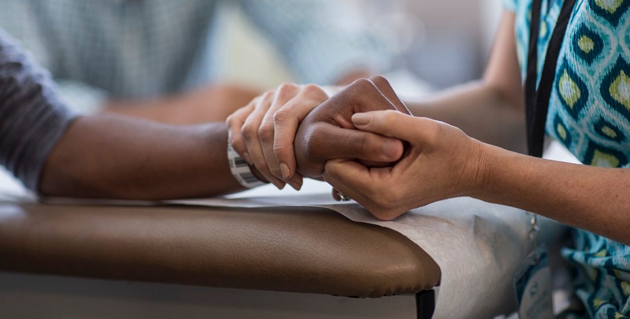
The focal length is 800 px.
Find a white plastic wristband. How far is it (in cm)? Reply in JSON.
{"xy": [242, 170], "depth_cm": 85.5}
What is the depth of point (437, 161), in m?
0.700
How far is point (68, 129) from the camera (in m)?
0.937
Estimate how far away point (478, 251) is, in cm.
75.8
